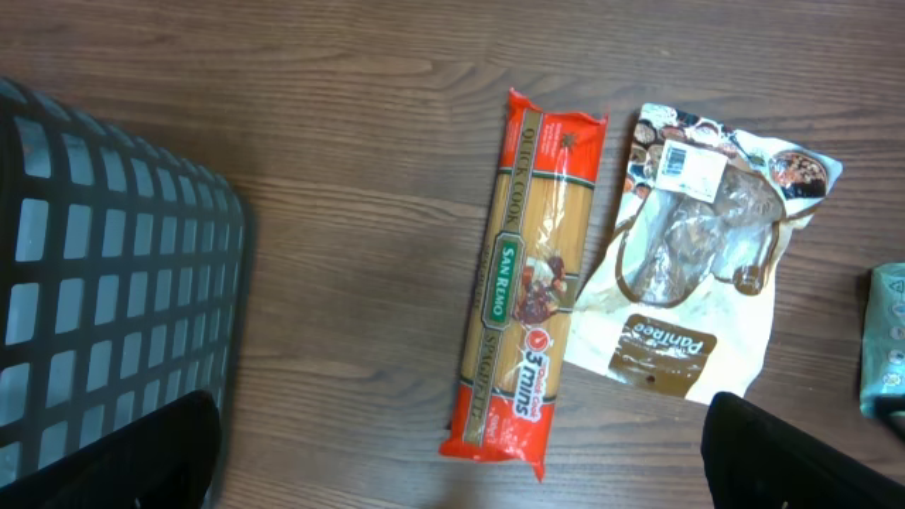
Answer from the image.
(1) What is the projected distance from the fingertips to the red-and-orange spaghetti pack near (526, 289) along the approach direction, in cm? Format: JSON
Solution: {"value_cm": 24.9}
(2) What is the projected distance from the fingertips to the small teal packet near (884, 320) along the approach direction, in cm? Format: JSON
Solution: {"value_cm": 23.1}
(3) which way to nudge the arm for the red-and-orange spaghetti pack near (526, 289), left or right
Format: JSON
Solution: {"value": "right"}
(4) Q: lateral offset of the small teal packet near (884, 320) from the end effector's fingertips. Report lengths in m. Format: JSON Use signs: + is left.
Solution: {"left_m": -0.340}
